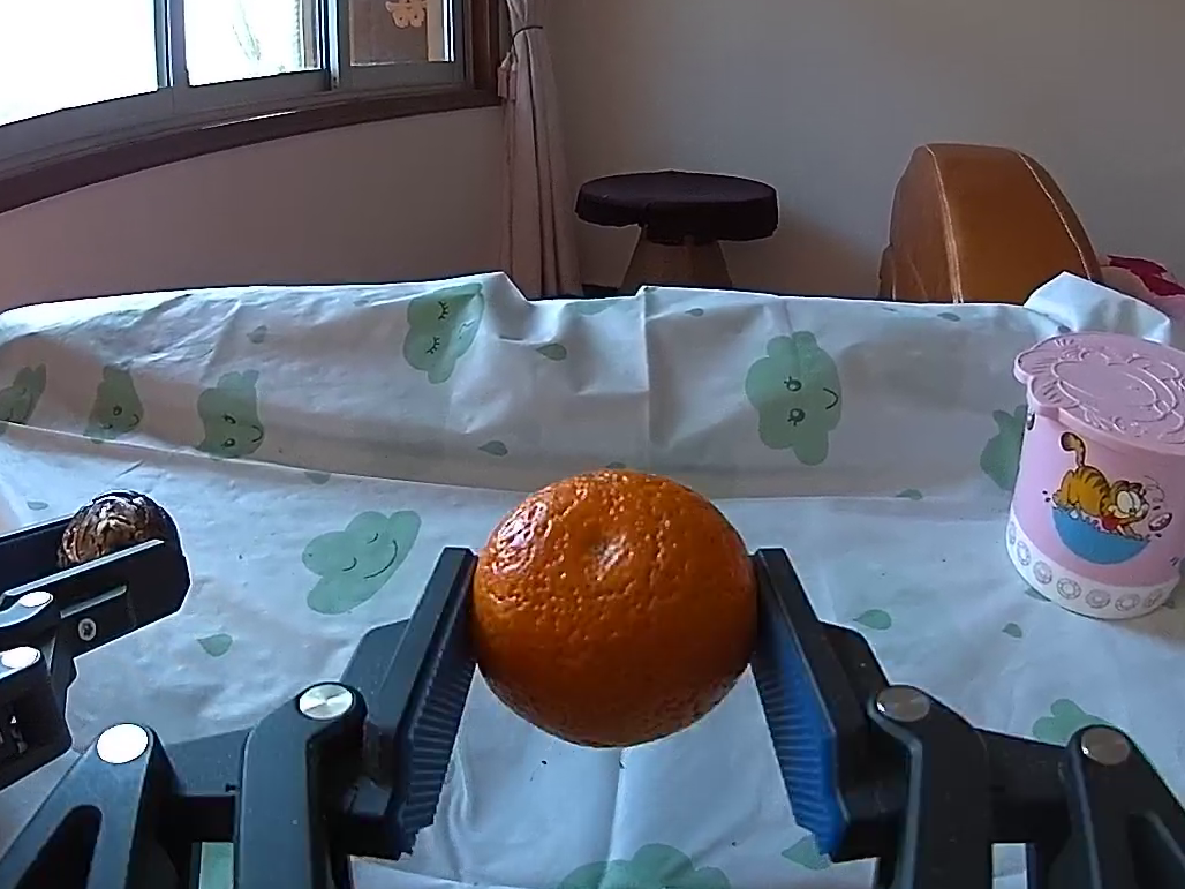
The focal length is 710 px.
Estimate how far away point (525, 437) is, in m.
0.314
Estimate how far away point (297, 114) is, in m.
1.486
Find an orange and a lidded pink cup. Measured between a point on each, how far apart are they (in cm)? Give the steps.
Orange: at (614, 604), depth: about 9.5 cm
Lidded pink cup: at (1114, 482), depth: about 19.3 cm
Offset across the image: about 17.0 cm
Depth offset = 19.3 - 9.5 = 9.8 cm
Total distance = sqrt(offset across the image^2 + depth offset^2) = sqrt(17.0^2 + 9.8^2) = 19.6 cm
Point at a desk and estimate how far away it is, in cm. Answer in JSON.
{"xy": [1002, 695], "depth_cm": 18.8}
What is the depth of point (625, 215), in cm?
193.7
